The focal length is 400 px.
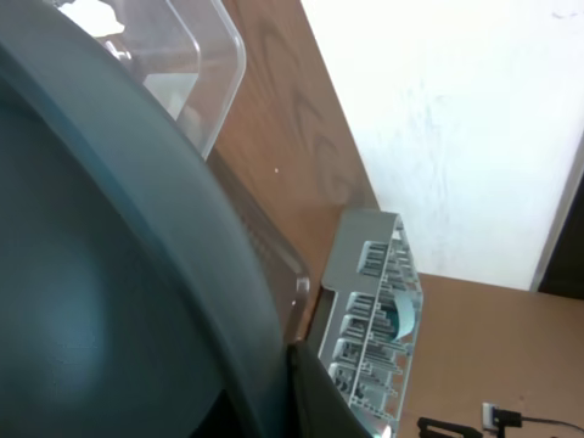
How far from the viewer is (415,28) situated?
1.637 ft

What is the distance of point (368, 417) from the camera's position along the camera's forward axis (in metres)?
0.843

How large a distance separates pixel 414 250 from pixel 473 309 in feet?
0.838

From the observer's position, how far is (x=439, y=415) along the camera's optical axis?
3.483 ft

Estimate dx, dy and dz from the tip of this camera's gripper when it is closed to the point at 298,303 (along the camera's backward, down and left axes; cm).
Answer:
(-52.0, 9.7, -1.4)

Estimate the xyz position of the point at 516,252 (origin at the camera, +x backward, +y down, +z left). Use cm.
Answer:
(-97.0, 8.1, -54.3)

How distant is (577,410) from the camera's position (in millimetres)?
974

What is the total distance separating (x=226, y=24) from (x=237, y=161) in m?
0.197

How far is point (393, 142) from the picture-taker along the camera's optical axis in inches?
28.45

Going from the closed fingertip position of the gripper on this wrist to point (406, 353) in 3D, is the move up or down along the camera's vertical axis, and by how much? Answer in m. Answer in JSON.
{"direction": "down", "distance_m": 0.310}

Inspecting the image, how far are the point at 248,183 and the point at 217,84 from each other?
202mm

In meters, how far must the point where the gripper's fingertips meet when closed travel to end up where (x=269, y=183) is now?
0.412

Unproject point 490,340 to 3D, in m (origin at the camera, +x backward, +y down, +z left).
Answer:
(-1.104, 0.335, -0.549)

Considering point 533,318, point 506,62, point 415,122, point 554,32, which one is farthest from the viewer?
point 533,318

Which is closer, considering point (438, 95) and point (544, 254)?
point (438, 95)

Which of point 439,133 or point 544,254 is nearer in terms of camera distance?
point 439,133

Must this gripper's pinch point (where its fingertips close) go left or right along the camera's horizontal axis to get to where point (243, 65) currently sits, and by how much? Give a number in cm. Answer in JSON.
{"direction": "left", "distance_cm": 2.8}

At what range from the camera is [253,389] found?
66 millimetres

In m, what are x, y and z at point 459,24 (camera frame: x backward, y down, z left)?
(-0.479, -0.233, -0.200)

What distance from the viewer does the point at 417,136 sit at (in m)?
0.689

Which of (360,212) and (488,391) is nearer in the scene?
(360,212)

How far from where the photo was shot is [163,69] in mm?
290

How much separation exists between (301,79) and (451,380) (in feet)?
3.065

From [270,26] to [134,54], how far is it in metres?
0.220

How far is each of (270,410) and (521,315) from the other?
1.248 m

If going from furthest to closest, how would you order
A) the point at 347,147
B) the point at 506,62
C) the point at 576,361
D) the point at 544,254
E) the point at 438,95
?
the point at 576,361
the point at 544,254
the point at 347,147
the point at 438,95
the point at 506,62

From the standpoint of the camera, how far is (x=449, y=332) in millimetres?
1143
